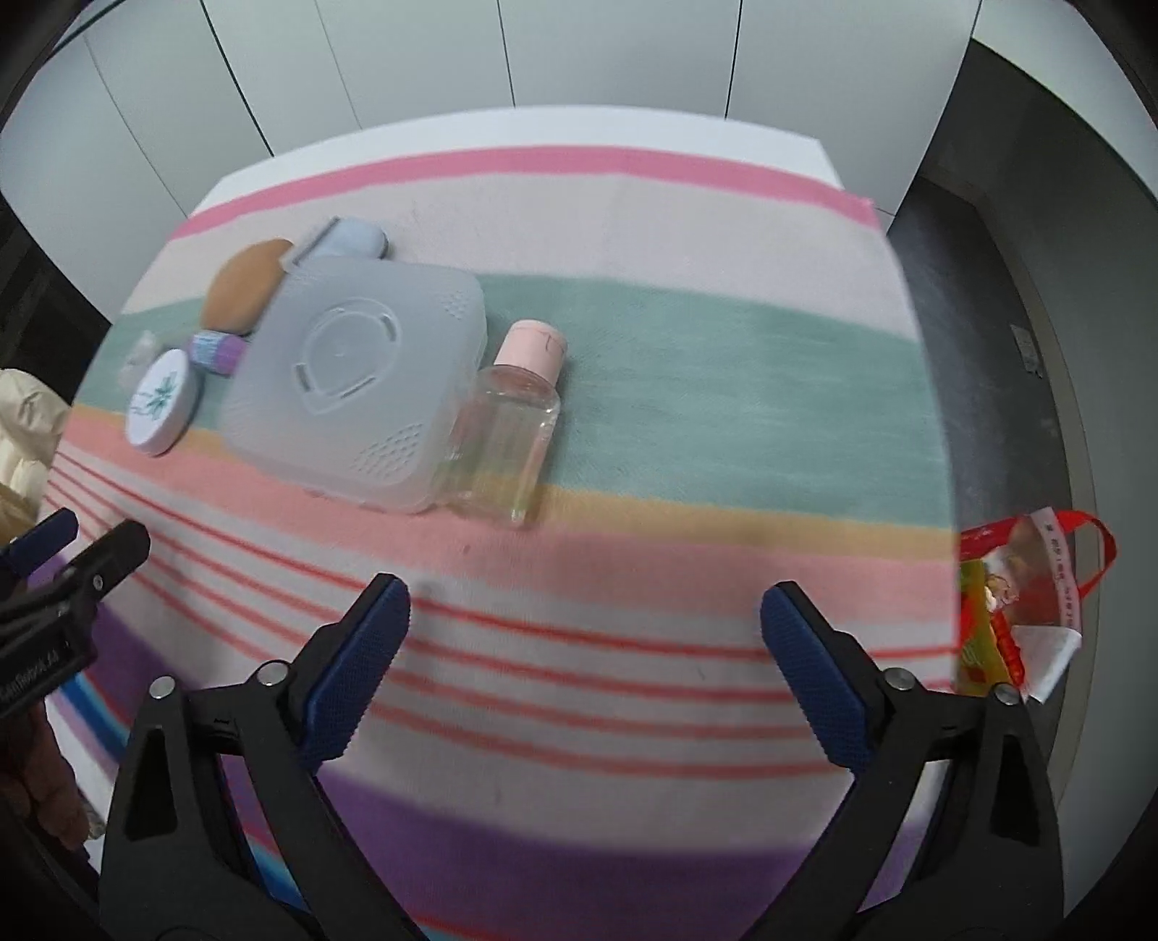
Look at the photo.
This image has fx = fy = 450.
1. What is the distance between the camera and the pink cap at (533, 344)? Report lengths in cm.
around 13.1 centimeters
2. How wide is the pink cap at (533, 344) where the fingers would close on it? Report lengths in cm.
around 1.9 centimeters
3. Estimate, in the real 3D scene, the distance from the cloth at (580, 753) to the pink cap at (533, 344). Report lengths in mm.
around 121 millimeters
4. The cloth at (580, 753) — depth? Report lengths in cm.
around 10.6 centimeters
